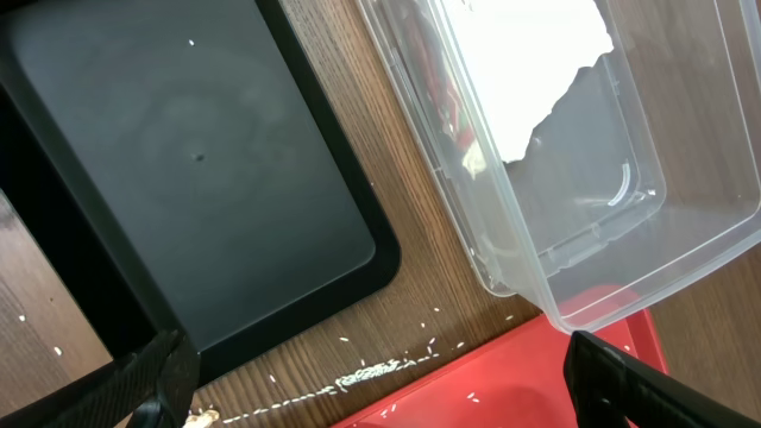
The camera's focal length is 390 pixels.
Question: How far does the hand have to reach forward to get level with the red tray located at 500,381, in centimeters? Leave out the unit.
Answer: 16.0

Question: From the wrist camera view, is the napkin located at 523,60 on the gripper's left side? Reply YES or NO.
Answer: NO

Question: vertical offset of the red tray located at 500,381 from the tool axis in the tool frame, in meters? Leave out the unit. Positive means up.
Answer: -0.198

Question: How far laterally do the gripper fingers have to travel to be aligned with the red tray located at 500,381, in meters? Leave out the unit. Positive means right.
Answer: +0.101

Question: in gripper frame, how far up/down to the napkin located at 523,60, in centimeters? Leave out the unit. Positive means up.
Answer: +4.9

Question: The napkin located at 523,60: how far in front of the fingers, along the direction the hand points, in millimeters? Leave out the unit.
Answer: 246

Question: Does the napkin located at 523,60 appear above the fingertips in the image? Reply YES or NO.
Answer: YES

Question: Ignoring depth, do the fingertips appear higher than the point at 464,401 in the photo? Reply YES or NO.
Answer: YES

